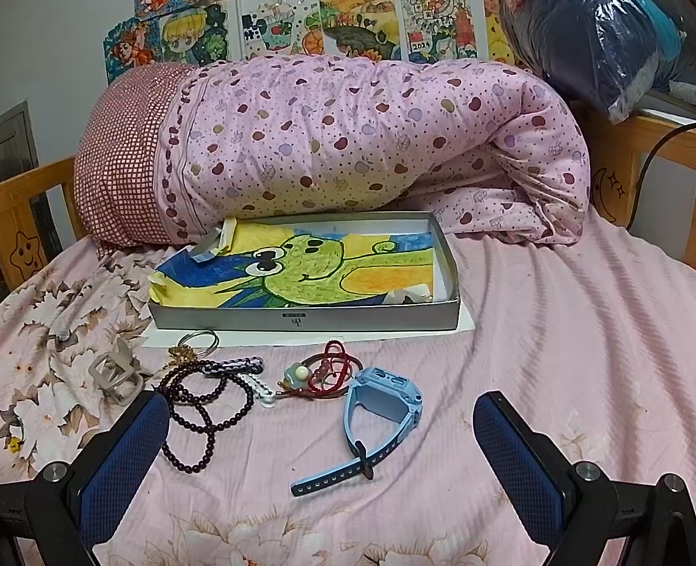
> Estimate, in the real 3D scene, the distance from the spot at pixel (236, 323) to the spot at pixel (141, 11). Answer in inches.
51.0
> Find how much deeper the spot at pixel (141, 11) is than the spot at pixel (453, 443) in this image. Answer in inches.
25.3
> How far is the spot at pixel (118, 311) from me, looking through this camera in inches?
15.7
